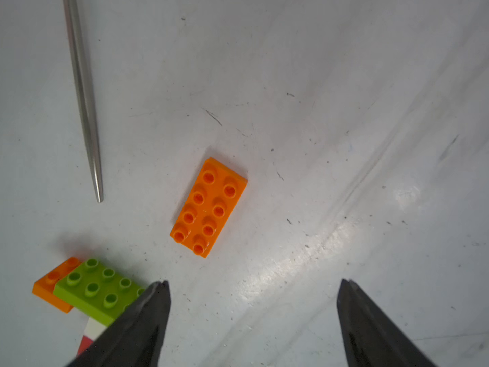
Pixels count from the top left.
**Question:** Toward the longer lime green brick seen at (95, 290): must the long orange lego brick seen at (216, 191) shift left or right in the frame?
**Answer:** left

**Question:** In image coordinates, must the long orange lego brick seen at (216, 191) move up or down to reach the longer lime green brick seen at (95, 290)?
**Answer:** down

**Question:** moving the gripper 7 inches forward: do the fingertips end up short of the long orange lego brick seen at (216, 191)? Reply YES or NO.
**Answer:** NO

